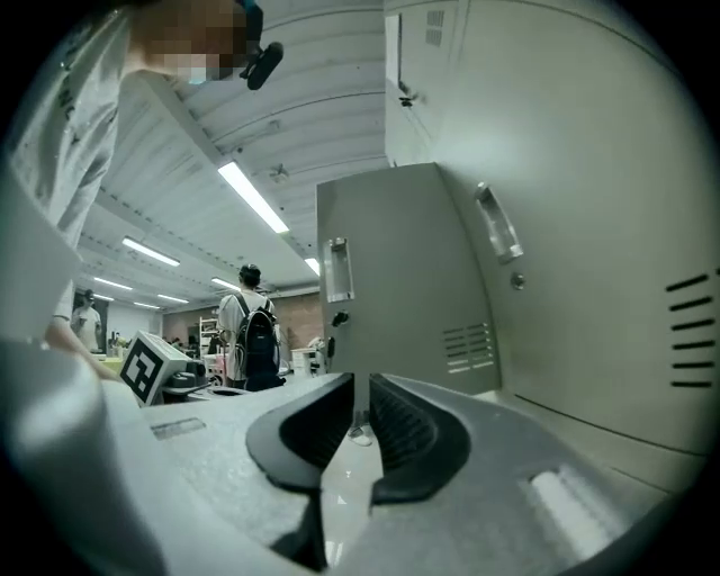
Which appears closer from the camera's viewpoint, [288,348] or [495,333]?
[495,333]

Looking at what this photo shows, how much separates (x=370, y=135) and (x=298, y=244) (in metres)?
2.483

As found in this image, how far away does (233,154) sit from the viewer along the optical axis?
4.207 ft

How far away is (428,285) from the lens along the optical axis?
0.793ft

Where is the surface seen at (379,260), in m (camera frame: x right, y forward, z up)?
(0.031, 0.262, 0.046)

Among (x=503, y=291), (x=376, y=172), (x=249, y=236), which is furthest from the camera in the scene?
(x=249, y=236)

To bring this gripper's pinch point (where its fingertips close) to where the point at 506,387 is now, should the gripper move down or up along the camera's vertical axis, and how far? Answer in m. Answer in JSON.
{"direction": "down", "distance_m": 0.084}

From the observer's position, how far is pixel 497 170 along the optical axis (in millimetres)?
144

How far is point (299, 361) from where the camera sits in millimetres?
4540

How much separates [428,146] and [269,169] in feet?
6.890

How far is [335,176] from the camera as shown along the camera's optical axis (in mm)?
1915

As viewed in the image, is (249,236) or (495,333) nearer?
(495,333)

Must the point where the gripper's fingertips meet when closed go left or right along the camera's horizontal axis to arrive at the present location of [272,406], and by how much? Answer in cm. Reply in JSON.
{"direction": "left", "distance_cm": 2.6}

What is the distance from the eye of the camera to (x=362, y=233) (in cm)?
27.7

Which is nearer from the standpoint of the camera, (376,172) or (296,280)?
(376,172)

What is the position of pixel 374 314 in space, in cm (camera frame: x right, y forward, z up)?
(2.1, 24.6, -3.6)

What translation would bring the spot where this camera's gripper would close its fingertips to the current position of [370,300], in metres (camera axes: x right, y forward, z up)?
(0.023, 0.145, 0.036)

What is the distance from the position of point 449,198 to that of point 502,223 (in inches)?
5.20

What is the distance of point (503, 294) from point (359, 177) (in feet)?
1.064

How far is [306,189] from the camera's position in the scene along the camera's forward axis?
2.052 m

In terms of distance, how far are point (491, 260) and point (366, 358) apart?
0.224 meters

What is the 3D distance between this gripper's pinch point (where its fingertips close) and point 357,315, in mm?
144

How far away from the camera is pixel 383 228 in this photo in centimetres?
27.3

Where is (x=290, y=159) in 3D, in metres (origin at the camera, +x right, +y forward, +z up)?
(-0.776, 1.561, 1.466)

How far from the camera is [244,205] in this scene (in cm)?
203.0

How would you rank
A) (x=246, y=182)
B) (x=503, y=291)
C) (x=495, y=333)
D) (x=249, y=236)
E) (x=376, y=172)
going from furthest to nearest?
1. (x=249, y=236)
2. (x=246, y=182)
3. (x=376, y=172)
4. (x=495, y=333)
5. (x=503, y=291)

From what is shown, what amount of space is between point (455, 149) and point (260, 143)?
6.664 ft
